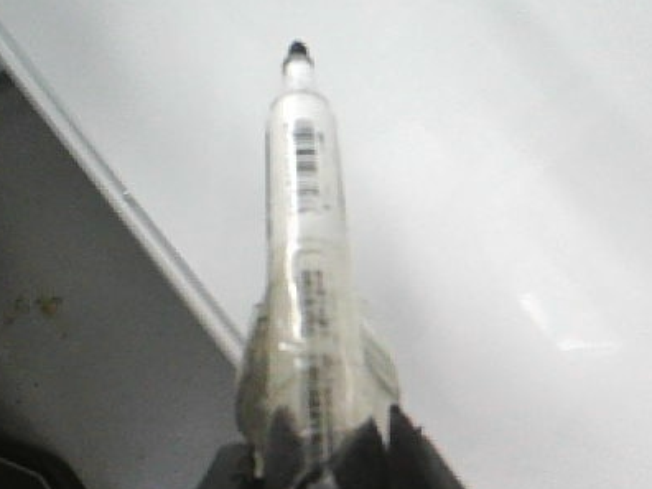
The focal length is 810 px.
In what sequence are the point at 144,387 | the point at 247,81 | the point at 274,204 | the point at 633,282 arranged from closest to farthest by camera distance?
the point at 274,204
the point at 633,282
the point at 247,81
the point at 144,387

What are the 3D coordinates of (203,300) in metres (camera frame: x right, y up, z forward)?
(-0.065, -0.030, 0.426)

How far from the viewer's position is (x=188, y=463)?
101.5cm

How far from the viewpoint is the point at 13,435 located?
102.5 centimetres

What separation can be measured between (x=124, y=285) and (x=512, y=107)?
34.54 inches

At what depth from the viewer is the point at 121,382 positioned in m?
1.051

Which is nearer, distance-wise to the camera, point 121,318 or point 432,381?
point 432,381

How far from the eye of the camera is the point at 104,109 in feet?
1.425

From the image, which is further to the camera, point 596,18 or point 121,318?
point 121,318

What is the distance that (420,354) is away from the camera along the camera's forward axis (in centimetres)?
33.0

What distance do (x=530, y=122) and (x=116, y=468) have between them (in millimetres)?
860

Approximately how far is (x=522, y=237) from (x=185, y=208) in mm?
186

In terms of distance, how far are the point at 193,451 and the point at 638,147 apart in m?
0.846

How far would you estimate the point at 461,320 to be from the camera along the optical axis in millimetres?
315

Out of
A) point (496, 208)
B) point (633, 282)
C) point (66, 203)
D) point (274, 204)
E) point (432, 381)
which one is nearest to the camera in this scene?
point (274, 204)

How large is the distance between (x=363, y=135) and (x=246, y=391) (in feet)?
0.718

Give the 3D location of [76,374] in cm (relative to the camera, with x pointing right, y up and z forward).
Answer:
(-32.7, -17.1, 105.6)

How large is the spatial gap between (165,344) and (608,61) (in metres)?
0.867

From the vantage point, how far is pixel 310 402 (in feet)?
0.362

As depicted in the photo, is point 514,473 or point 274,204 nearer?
point 274,204

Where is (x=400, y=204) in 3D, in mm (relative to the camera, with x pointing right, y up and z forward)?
(30, 16, 322)

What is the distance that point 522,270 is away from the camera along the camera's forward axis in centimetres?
29.8

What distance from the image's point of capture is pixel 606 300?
284 millimetres
